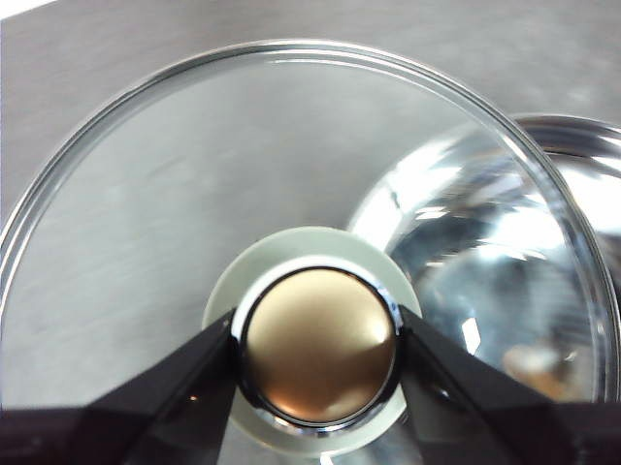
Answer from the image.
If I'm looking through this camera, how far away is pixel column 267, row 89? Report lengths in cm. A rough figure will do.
40 cm
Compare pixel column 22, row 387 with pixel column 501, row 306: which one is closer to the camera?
Pixel column 501, row 306
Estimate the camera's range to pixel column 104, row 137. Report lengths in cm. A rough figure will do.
16 cm
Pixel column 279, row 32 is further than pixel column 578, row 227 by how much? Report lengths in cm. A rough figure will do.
23 cm
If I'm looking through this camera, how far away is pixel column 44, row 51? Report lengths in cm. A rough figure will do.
41 cm
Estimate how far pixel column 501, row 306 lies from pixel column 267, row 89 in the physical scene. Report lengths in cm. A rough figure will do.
27 cm
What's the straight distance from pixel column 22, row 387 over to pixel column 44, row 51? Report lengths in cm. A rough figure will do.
30 cm
